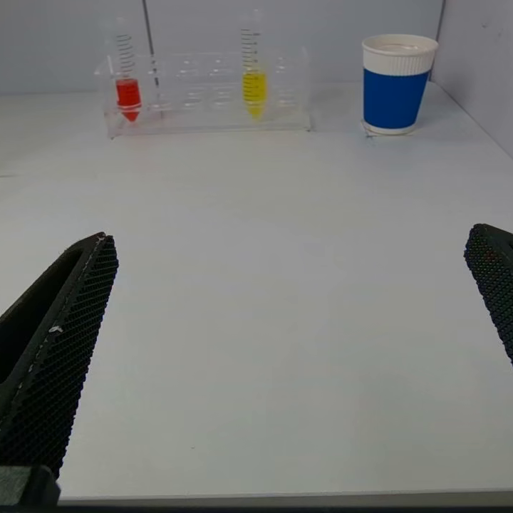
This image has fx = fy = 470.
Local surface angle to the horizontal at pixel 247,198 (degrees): 0
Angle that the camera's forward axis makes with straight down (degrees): 53
